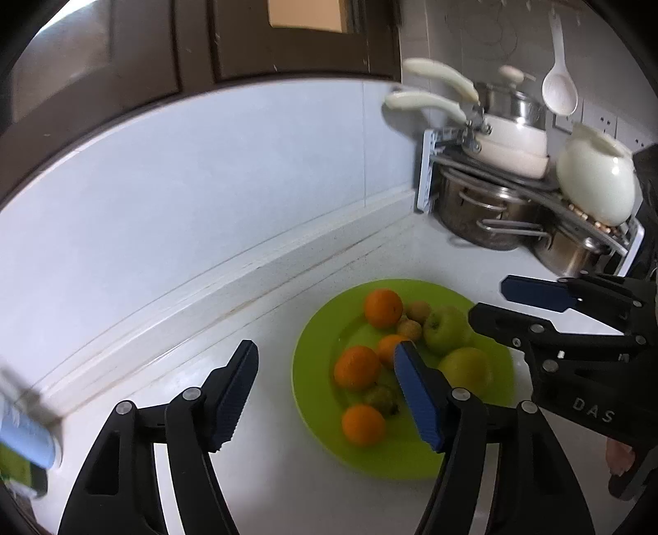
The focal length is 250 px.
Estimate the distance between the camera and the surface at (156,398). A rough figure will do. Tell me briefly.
About 212 millimeters.
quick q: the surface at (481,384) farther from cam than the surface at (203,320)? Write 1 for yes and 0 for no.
0
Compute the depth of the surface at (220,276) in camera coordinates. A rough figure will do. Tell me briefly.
Close to 282 millimeters.
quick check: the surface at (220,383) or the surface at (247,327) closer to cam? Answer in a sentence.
That would be the surface at (220,383).
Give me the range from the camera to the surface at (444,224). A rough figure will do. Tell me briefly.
Maybe 434 millimeters.
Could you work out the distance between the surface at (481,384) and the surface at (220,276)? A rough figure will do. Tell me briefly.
293 millimeters
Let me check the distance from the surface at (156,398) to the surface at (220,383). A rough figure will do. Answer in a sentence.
I get 221 millimeters.
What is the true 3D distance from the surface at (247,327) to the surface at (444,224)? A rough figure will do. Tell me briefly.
approx 386 millimeters
